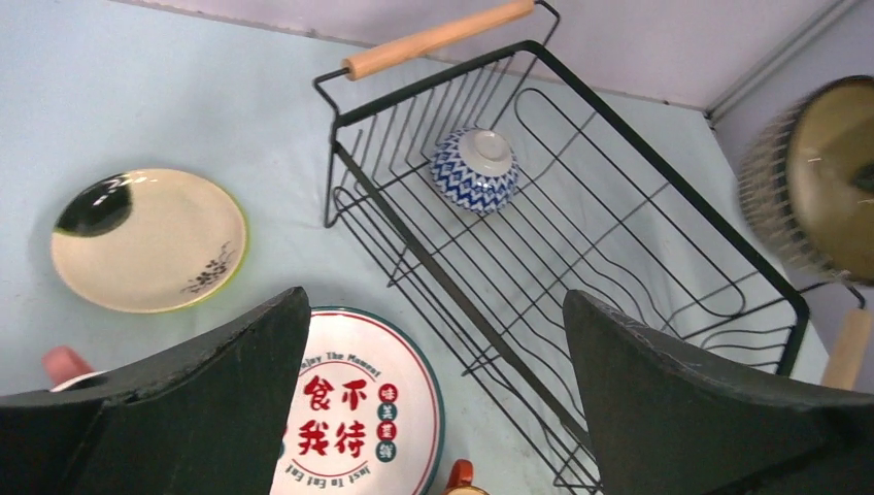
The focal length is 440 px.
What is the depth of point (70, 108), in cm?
45.8
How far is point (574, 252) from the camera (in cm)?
57.6
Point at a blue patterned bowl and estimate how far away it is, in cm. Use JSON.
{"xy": [474, 164], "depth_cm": 51.1}
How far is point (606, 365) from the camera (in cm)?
11.1
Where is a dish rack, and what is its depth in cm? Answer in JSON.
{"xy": [608, 229], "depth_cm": 62.3}
